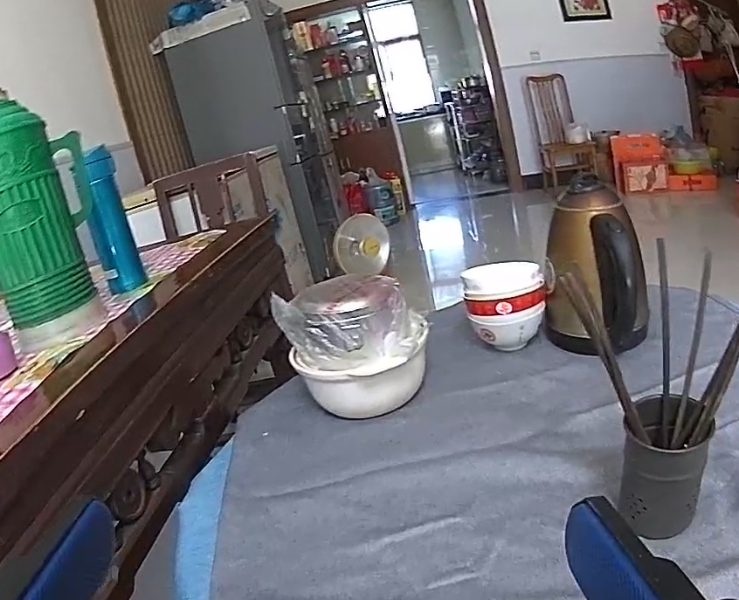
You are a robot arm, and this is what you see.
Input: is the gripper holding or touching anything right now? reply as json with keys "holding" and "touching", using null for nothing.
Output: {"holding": null, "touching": null}
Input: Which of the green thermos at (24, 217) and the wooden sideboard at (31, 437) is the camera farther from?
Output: The green thermos sits farther back.
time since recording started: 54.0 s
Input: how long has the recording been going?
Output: it's been going for 54.0 seconds.
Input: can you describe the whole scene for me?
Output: it's a home interior with a round table under a grey cloth, holding stacked bowls, a kettle, a white basin with something in clear plastic, and a holder of sticks. a dark wooden sideboard with flasks on it runs along the left. behind are a grey fridge, a shiny tiled floor, a wooden chair and a doorway to what looks like a kitchen.
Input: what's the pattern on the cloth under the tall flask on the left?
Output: pink and white checks with floral bits
